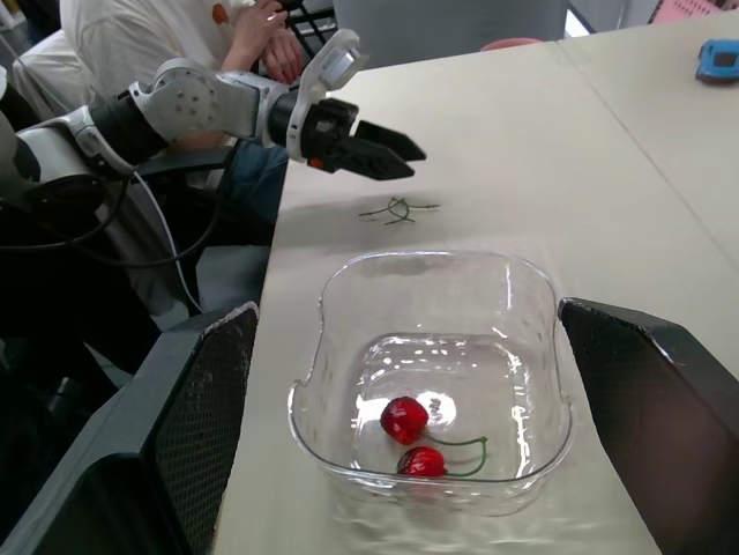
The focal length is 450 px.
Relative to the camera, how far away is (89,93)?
2.961 feet

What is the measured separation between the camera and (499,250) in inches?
16.02

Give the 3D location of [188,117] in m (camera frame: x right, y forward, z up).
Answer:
(-0.161, 0.400, 0.144)

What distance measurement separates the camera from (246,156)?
96.1 cm

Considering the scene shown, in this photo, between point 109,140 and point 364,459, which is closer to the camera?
point 364,459

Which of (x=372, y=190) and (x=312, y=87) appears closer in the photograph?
(x=312, y=87)

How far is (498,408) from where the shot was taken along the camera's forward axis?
30.4 centimetres

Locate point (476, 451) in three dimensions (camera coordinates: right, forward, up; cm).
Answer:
(6.7, 28.7, -10.8)

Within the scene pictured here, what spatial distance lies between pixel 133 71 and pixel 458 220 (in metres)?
0.744

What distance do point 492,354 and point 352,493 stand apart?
0.451 ft

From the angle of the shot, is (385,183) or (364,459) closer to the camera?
(364,459)

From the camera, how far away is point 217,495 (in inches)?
2.80

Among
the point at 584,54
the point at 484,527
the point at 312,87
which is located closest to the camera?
the point at 484,527

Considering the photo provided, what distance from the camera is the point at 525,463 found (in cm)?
27.7

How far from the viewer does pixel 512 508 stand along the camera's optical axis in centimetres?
26.1

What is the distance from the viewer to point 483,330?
0.348 metres

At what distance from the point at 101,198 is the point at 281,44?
58.1cm

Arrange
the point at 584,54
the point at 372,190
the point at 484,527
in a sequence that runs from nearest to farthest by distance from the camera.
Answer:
the point at 484,527 < the point at 372,190 < the point at 584,54

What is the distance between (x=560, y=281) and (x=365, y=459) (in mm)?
210

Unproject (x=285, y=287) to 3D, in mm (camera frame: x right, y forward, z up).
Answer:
(-79, 423, -7)

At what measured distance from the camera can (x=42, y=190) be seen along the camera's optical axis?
373 millimetres

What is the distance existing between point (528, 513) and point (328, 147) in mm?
321

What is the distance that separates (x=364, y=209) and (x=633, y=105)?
0.343 m
